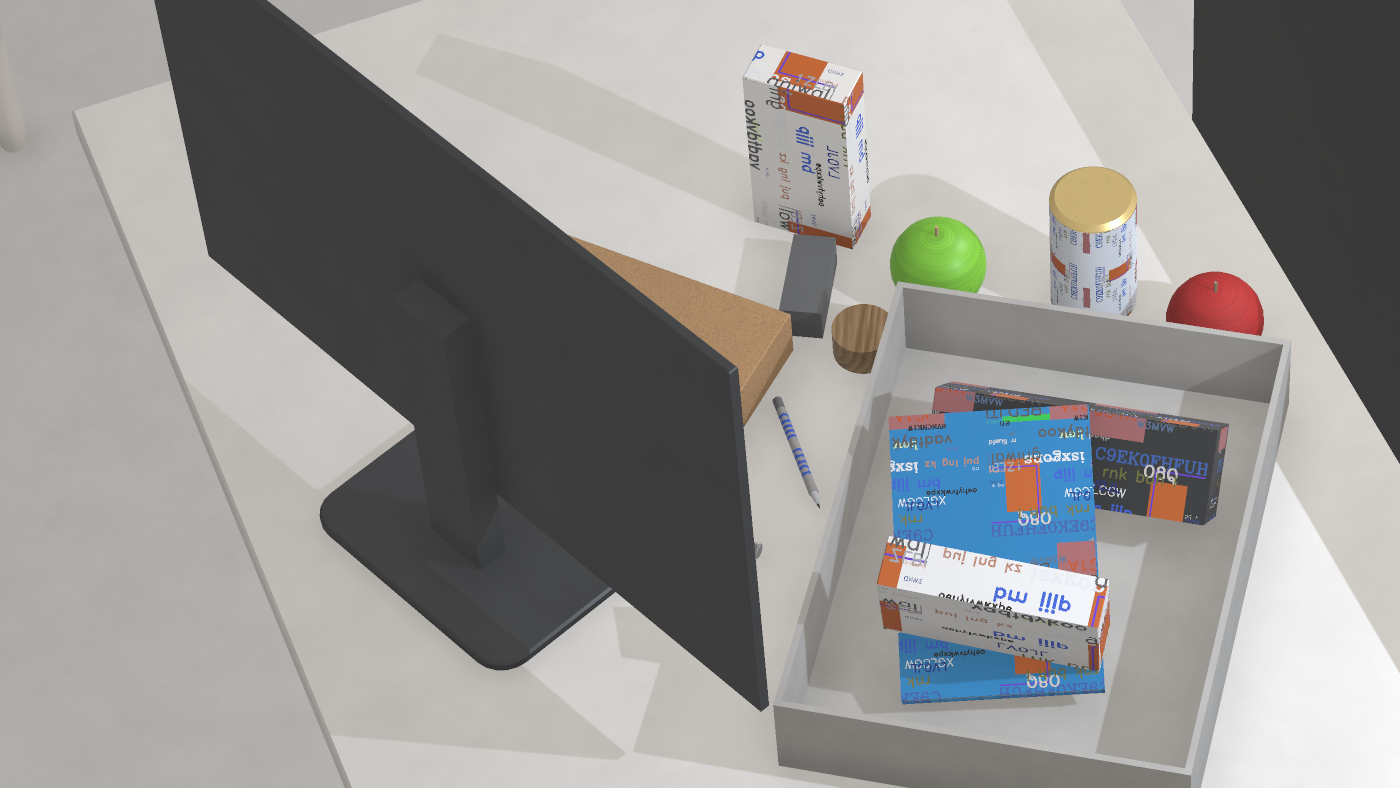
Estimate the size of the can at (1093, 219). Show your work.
True size: about 11.2 cm
Edges: (1093, 167), (1093, 310)
Size in the image = 310 - 167 = 143 px
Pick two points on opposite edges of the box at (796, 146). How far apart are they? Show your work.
True size: about 9.3 cm
Edges: (748, 149), (866, 143)
Size in the image = sqrt((866 - 748)^2 + (149 - 143)^2) = 118 px
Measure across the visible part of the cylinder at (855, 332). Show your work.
True size: about 5.2 cm
Edges: (845, 368), (864, 304)
Size in the image = sqrt((864 - 845)^2 + (368 - 304)^2) = 67 px
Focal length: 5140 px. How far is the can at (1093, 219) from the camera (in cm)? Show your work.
Distance from the camera = focal length * true size / size in the image = 5140 * 11.2 / 143 = 402.6 cm
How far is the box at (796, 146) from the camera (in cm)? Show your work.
Distance from the camera = focal length * true size / size in the image = 5140 * 9.3 / 118 = 405.1 cm
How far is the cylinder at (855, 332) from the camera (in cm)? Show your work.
Distance from the camera = focal length * true size / size in the image = 5140 * 5.2 / 67 = 398.9 cm
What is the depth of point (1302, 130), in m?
4.393
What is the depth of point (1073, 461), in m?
3.732
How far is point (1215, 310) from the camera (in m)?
3.853
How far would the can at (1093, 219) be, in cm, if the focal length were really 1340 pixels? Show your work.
Distance from the camera = focal length * true size / size in the image = 1340 * 11.2 / 143 = 105.0 cm
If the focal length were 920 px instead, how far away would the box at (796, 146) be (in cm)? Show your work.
Distance from the camera = focal length * true size / size in the image = 920 * 9.3 / 118 = 72.5 cm
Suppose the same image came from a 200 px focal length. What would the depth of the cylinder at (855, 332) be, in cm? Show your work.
Distance from the camera = focal length * true size / size in the image = 200 * 5.2 / 67 = 15.5 cm
